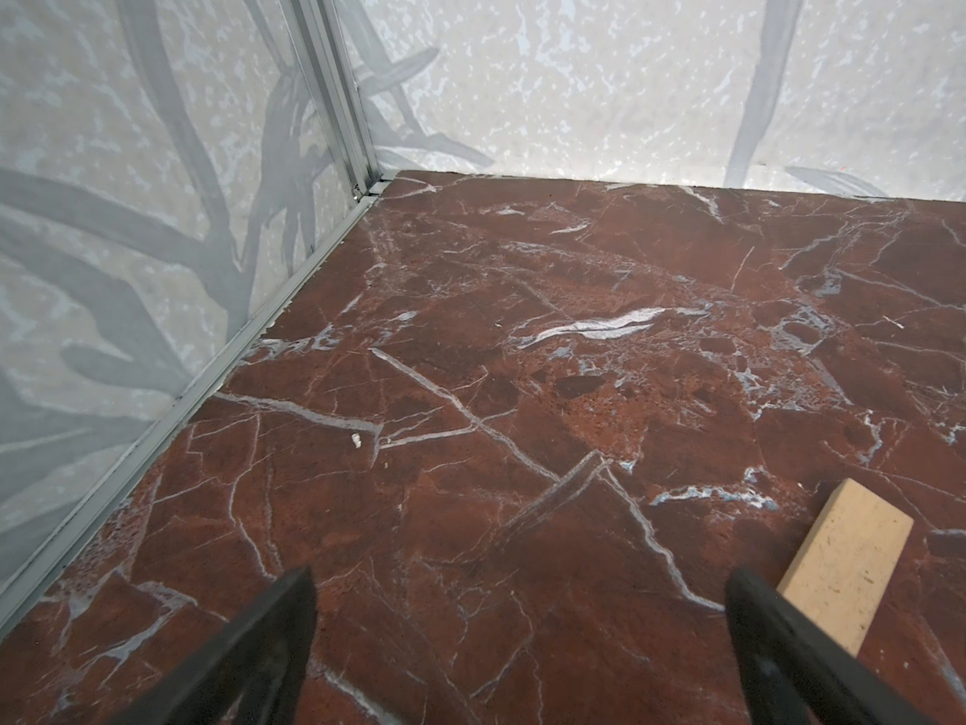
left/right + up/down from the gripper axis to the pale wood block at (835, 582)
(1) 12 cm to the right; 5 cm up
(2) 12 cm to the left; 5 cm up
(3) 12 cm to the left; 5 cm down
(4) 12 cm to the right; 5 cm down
4
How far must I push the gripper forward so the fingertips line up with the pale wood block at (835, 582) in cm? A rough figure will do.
4 cm
